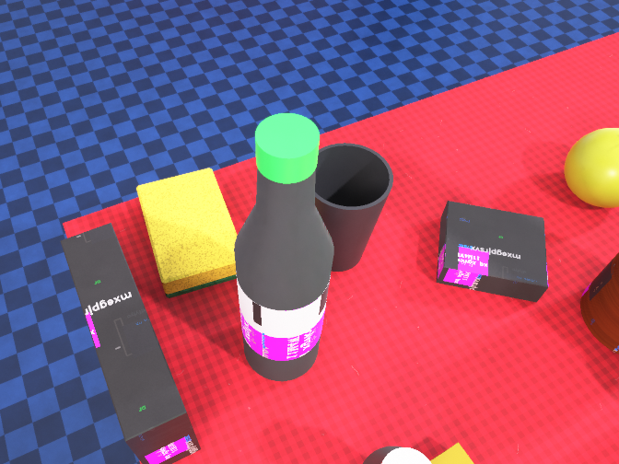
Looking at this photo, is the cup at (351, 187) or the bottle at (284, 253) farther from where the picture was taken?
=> cup
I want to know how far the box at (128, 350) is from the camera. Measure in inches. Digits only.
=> 13.6
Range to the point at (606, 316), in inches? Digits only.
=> 17.2
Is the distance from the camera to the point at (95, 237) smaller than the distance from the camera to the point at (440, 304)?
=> Yes
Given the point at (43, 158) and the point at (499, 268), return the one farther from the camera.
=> point at (43, 158)
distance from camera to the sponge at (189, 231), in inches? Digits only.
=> 18.5
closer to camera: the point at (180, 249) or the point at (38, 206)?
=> point at (180, 249)
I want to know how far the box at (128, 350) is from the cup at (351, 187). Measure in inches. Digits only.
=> 8.9
